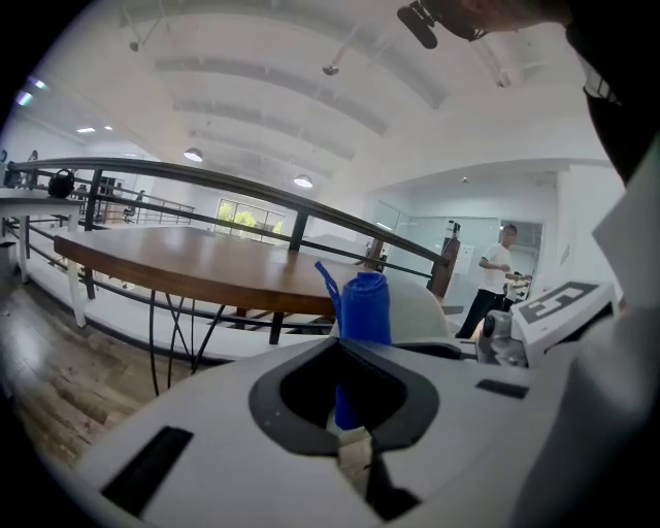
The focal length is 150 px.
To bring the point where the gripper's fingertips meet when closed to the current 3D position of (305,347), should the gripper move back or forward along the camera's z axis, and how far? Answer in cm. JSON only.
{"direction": "back", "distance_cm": 2.0}

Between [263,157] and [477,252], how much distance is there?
6.691m

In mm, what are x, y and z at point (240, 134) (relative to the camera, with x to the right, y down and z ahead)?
(-2720, -3833, 3405)

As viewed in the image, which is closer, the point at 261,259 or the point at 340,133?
the point at 261,259

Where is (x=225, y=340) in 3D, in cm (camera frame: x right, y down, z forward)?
(-65.9, 46.9, 78.7)

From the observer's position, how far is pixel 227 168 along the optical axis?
16.751 ft

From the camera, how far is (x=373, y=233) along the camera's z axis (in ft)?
3.359

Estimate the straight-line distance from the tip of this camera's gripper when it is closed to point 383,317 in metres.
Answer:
0.033

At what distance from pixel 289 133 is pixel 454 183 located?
4.353 metres

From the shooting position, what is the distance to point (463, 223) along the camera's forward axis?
9.490 feet

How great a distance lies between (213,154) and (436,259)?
7269 mm

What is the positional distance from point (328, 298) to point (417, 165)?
106.74 inches

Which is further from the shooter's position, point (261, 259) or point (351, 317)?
point (261, 259)

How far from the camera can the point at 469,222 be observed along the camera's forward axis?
276.1cm

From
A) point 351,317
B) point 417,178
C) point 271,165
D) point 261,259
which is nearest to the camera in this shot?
point 351,317

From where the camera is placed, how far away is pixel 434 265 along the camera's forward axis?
1418mm

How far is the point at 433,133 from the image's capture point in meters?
1.722

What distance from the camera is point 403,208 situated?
416.3cm

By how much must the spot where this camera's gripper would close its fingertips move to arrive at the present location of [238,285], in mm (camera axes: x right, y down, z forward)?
(-117, -29, 54)

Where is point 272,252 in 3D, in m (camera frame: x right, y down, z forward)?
(-0.216, -0.044, 0.536)

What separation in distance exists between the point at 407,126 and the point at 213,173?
3432 mm

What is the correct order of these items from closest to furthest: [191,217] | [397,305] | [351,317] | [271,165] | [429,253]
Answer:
1. [351,317]
2. [397,305]
3. [191,217]
4. [429,253]
5. [271,165]

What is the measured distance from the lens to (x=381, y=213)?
4.050m

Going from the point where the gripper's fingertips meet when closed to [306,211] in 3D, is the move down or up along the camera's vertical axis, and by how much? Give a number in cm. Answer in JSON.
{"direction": "up", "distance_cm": 33.9}

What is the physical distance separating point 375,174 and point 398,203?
56.95 inches

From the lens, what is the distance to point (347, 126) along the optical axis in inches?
115.99

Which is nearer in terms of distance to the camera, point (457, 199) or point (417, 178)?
point (417, 178)
